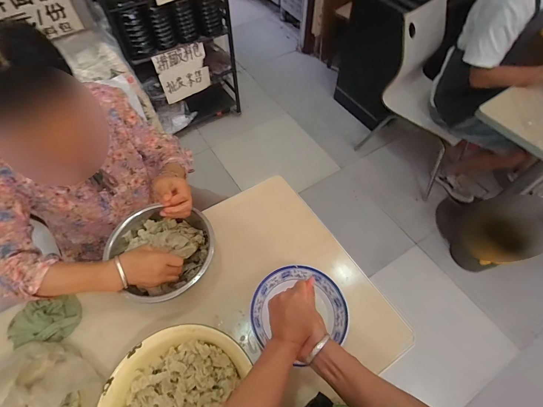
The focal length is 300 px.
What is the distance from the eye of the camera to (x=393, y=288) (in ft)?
5.910

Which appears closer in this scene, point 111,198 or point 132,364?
point 132,364

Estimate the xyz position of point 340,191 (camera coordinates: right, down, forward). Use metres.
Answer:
(0.432, -0.075, 1.847)

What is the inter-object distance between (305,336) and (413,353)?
1.626 metres

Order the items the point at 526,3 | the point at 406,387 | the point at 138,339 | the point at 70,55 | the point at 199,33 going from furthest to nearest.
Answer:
the point at 406,387
the point at 199,33
the point at 70,55
the point at 526,3
the point at 138,339

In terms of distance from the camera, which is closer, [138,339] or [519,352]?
[138,339]

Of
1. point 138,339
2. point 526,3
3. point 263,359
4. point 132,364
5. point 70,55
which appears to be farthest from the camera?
point 70,55

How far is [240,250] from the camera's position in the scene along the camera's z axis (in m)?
0.762

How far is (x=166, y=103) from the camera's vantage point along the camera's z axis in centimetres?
168.6

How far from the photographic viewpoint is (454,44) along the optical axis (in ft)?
3.799

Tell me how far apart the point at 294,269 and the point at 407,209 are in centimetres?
122.3

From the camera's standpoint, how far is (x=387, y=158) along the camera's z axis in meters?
1.737

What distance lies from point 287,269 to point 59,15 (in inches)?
52.06

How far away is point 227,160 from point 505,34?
145.9 cm

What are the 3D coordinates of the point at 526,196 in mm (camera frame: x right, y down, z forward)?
(1233, -33, 1432)

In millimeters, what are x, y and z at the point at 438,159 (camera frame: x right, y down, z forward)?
(859, -226, 1528)

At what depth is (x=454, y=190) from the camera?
167.7cm

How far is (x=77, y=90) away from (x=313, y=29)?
2019 millimetres

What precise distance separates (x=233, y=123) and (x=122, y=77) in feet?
2.669

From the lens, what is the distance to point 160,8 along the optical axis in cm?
135.4

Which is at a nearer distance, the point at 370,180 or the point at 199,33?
the point at 199,33

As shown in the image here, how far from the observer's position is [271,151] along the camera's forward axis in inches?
81.18

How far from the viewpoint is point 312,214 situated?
0.790m
